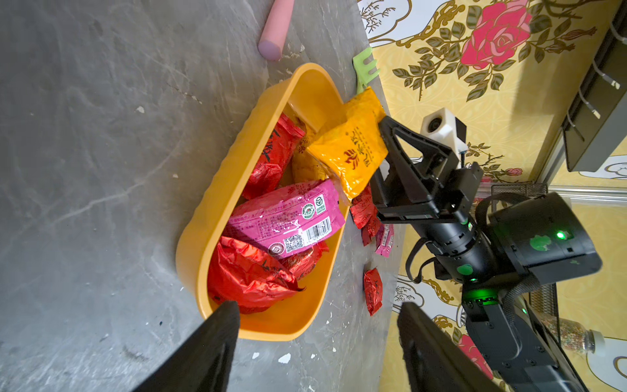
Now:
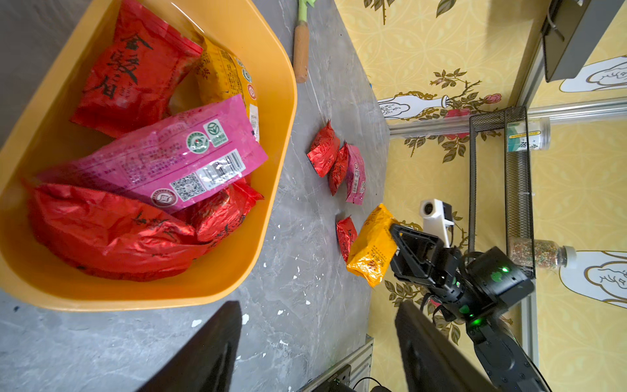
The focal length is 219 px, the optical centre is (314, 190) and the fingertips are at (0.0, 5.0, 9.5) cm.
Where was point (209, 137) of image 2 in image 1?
[315, 207]
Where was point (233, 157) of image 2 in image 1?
[326, 222]
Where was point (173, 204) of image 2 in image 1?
[279, 254]
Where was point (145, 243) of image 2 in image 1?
[269, 286]
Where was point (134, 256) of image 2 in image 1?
[257, 295]
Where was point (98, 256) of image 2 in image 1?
[237, 292]
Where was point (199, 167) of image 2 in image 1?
[305, 229]
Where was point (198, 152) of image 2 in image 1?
[306, 217]
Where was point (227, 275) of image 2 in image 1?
[296, 318]
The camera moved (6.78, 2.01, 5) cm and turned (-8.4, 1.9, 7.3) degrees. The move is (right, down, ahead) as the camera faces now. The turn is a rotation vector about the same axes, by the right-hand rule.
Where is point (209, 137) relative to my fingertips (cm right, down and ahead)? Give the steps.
Match in image 1: (315, 207)
Lens distortion: small
Corrected for the turn = (315, 207) rotated by (8.4, -1.9, -7.3) degrees = (308, 175)
Parallax in x = 308 - 209 = 99 px
Pixels from centre = 308 - 314 = -6 px
Depth = (focal length * move right - pixels from centre * move ahead) / parallax = (219 * 6.78 - (-6) * 5) / 99 = (1484.82 - (-30)) / 99 = 1514.82 / 99 = 15.3 cm
Right of the camera ≈ -7.4 cm
Down from the camera ≈ -3.5 cm
From the fingertips = (right, down, depth) - fingertips = (-7.4, -3.5, 15.3) - (0.0, 5.0, 9.5) = (-7.4, -8.5, 5.8) cm
Would the fingertips close on that exact spot? no
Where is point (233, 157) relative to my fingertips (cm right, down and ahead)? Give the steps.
Match in image 1: (326, 222)
Lens distortion: small
Corrected for the turn = (326, 222) rotated by (8.4, -1.9, -7.3) degrees = (321, 188)
Parallax in x = 321 - 233 = 88 px
Pixels from centre = 321 - 314 = 7 px
Depth = (focal length * move right - pixels from centre * move ahead) / parallax = (219 * 6.78 - 7 * 5) / 88 = (1484.82 - 35) / 88 = 1449.82 / 88 = 16.5 cm
Right of the camera ≈ -6.1 cm
Down from the camera ≈ -2.3 cm
From the fingertips = (right, down, depth) - fingertips = (-6.1, -2.3, 16.5) - (0.0, 5.0, 9.5) = (-6.1, -7.3, 7.0) cm
Would the fingertips close on that exact spot? no
